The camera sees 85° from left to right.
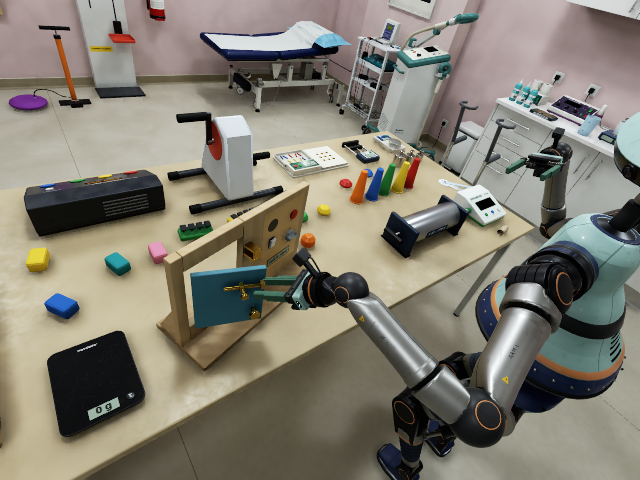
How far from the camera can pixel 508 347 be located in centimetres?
59.2

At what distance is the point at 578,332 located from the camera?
76.6 cm

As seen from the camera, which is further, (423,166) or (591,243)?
(423,166)

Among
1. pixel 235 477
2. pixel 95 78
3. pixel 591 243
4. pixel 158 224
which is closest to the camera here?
pixel 591 243

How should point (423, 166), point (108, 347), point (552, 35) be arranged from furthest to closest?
point (552, 35)
point (423, 166)
point (108, 347)

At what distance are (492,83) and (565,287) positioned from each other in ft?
11.59

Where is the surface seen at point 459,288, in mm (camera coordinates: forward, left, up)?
(2438, -978, -340)

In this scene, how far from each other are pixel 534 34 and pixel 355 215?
290.4 cm

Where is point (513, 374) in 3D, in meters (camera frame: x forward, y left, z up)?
(0.567, -0.315, -0.219)

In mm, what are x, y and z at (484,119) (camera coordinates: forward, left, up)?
(3656, -1730, 1267)

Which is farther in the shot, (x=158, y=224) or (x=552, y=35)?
(x=552, y=35)

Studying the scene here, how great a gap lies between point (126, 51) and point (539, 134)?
4.05 metres

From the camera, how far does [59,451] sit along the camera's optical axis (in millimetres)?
726

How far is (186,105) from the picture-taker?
3828 mm

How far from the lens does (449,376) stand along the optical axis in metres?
0.56

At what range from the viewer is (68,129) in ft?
9.97

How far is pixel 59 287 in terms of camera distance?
3.321ft

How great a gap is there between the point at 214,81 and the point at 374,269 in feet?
13.58

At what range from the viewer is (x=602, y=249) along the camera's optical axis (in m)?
0.72

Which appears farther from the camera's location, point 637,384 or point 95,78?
point 95,78

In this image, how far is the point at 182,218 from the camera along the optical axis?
52.30 inches

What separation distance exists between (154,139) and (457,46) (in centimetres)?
315.1

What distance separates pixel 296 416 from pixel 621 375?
6.624 feet
